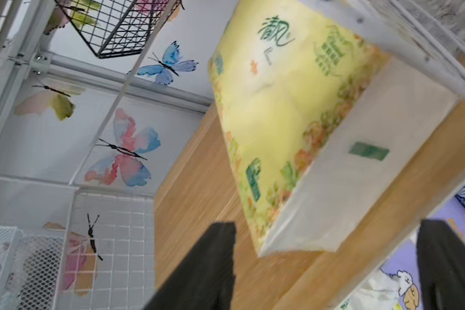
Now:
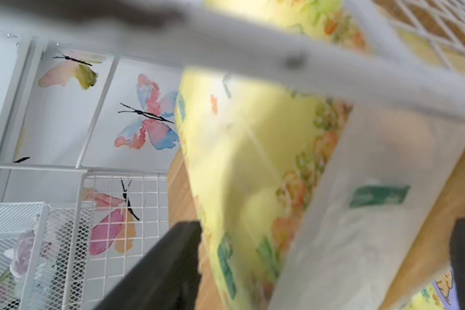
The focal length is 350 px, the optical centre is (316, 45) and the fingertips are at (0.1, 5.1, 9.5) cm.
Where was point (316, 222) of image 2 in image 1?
[326, 158]
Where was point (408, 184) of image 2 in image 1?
[389, 148]
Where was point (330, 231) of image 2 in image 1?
[334, 167]
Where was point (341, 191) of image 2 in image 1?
[346, 141]
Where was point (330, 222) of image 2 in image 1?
[335, 160]
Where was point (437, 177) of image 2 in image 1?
[408, 149]
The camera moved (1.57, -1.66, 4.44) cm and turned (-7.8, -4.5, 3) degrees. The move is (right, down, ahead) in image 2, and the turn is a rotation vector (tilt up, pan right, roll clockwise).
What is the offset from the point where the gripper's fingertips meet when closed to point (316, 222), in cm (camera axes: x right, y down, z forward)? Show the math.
In image 1: (326, 158)
Lens distortion: small
With the camera's turn undone = (326, 158) rotated by (7.8, 4.5, -3) degrees = (357, 106)
Shift in y = 106 − 222 = -116 px
Pixels from centre = 106 − 45 = 61 px
Depth = (focal length × move down − pixels from centre × move ahead) / shift = (350 × (-1.66) − 61 × 4.44) / (-116) = (-581 − 270.84) / (-116) = -851.84 / (-116) = 7.3 cm
Right of the camera ≈ 0.0 cm
Down from the camera ≈ 3.5 cm
Offset = (right, down, depth) − fingertips = (0.0, 3.5, 7.3) − (0.1, 5.1, 9.5) = (-0.1, -1.6, -2.2) cm
Would closing now pinch that exact spot? no
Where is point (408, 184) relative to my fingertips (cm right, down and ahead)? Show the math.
In image 1: (389, 148)
Lens distortion: small
With the camera's turn undone = (389, 148) rotated by (7.8, 4.5, -3) degrees = (420, 95)
Shift in y = 95 − 184 = -89 px
Pixels from centre = 95 − 45 = 50 px
Depth = (focal length × move down − pixels from centre × move ahead) / shift = (350 × (-1.66) − 50 × 4.44) / (-89) = (-581 − 222) / (-89) = -803 / (-89) = 9.0 cm
Right of the camera ≈ 2.4 cm
Down from the camera ≈ 3.3 cm
Offset = (right, down, depth) − fingertips = (2.4, 3.3, 9.0) − (0.1, 5.1, 9.5) = (2.3, -1.8, -0.5) cm
Would closing now pinch that exact spot? maybe
